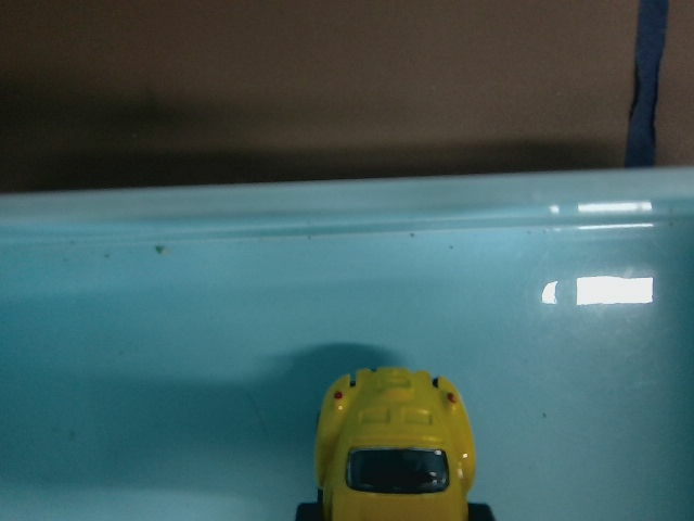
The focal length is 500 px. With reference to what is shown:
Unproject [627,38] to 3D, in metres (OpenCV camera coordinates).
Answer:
(0.095, -0.075, 0.170)

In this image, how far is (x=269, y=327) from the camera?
175 mm

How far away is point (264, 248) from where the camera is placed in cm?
17.3

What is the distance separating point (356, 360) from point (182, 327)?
0.062 m

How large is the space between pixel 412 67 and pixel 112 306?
13.2cm

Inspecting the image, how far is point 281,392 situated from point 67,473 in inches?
3.26

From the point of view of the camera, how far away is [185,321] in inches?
6.89

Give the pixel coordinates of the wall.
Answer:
(326,217)

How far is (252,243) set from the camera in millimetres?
173

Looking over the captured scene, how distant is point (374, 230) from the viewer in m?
0.173

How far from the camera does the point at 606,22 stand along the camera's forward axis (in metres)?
0.170

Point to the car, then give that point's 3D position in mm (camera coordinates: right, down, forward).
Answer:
(396, 449), at (12, 47, 123)

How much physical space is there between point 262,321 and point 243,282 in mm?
15

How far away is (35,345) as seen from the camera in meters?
0.176

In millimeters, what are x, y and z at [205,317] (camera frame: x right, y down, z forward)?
(-50, 20, 175)

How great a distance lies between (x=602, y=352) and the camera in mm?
176
